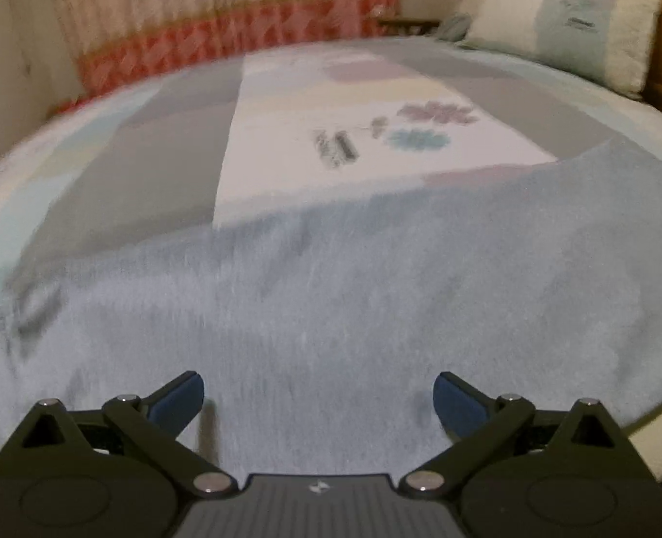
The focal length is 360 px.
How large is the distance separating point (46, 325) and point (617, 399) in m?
0.329

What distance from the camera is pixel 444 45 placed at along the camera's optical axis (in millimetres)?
1040

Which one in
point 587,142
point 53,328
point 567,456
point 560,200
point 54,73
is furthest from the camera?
point 54,73

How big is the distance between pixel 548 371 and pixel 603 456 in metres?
0.101

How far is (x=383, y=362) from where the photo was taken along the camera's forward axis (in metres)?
0.155

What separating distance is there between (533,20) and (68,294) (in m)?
1.234

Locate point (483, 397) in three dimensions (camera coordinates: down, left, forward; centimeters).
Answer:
(4.1, -5.0, 10.6)

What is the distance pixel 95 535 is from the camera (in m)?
0.034

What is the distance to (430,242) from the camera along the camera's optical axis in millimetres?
214

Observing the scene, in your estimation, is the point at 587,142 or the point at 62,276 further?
the point at 587,142

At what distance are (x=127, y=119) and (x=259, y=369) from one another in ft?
2.226

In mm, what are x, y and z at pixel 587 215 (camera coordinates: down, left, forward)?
(-45, -201, 231)

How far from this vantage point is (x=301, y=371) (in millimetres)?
155

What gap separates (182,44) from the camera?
189.0 cm

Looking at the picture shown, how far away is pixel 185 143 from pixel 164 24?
215.4 centimetres

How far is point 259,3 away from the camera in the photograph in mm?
1847

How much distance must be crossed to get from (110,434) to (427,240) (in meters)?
0.193

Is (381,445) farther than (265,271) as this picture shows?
No

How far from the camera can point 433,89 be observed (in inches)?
20.56

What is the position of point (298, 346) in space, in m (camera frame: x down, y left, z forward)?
(0.036, 0.015, 0.165)

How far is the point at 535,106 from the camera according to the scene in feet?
1.532

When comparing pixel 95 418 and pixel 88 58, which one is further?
pixel 88 58

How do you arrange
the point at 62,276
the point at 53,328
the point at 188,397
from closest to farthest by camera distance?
1. the point at 188,397
2. the point at 53,328
3. the point at 62,276
